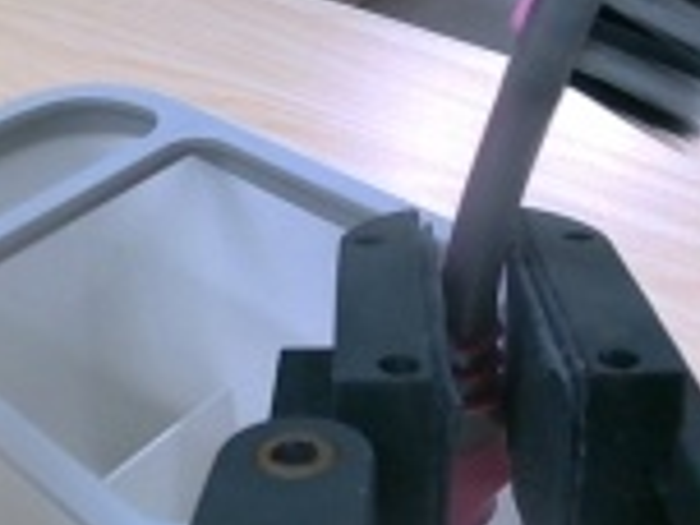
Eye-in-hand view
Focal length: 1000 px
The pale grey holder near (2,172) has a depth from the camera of 20.9 cm.
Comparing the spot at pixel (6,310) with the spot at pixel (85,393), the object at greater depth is the spot at pixel (85,393).
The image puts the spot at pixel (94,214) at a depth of 19.0 cm.
